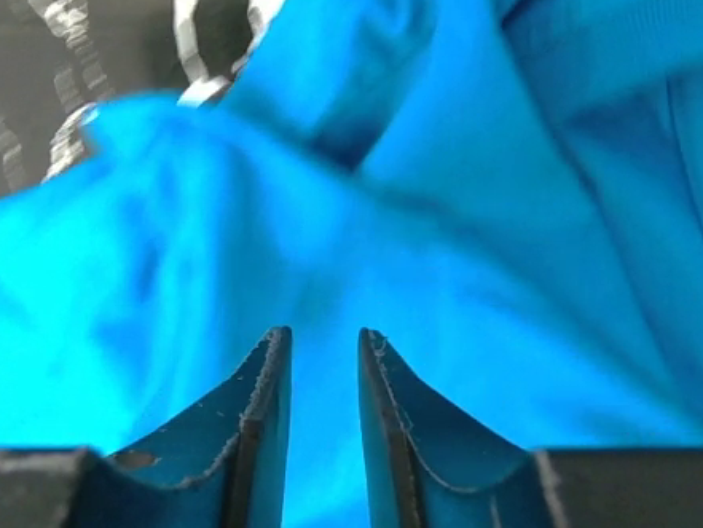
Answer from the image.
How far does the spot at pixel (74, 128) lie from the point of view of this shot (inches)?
The depth is 8.0 in.
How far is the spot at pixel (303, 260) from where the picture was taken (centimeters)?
Somewhere near 17.2 cm.
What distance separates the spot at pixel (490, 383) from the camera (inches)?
6.3 in, roughly.
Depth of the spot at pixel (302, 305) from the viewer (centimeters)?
It's roughly 17.6 cm from the lens.
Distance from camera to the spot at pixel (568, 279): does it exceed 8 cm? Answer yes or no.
Yes
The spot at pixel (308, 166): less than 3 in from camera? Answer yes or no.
No
